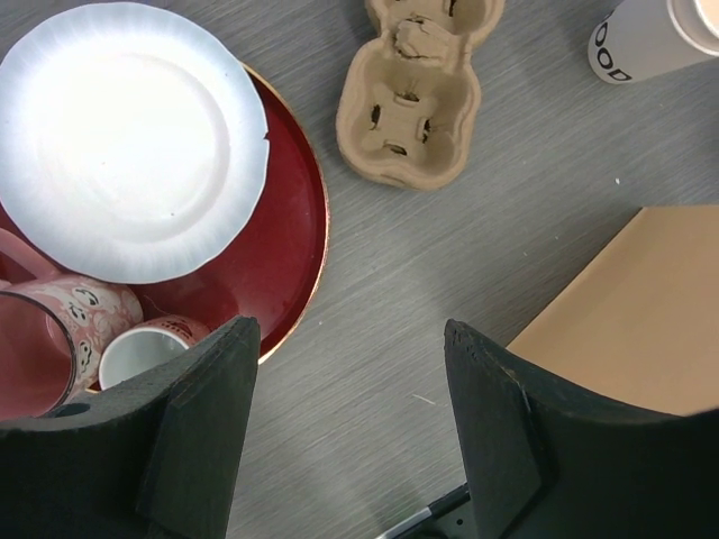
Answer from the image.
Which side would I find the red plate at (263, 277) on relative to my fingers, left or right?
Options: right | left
left
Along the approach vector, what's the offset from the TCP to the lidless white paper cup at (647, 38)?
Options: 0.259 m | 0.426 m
0.259 m
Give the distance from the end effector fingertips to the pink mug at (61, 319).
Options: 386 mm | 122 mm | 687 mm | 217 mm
217 mm
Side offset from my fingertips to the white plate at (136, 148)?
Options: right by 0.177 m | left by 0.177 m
left by 0.177 m
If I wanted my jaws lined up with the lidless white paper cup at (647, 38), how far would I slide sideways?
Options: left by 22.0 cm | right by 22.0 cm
right by 22.0 cm
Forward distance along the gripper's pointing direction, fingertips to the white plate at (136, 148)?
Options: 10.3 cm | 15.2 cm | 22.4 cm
22.4 cm
